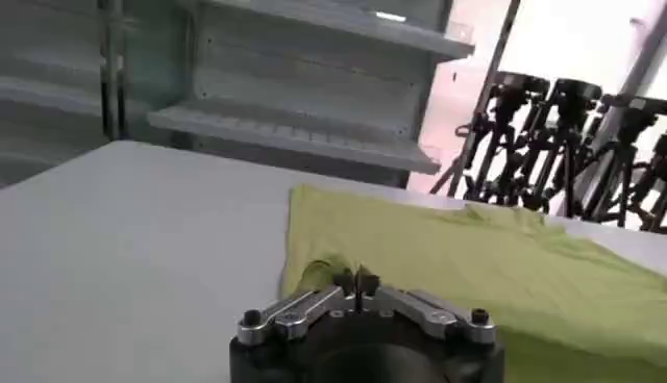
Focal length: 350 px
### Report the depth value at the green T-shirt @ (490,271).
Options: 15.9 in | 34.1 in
15.9 in

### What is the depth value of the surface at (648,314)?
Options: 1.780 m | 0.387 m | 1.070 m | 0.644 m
0.387 m

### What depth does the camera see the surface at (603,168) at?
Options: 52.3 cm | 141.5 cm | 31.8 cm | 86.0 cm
141.5 cm

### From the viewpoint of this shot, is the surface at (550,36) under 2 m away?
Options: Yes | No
Yes

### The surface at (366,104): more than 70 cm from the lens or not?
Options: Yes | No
Yes

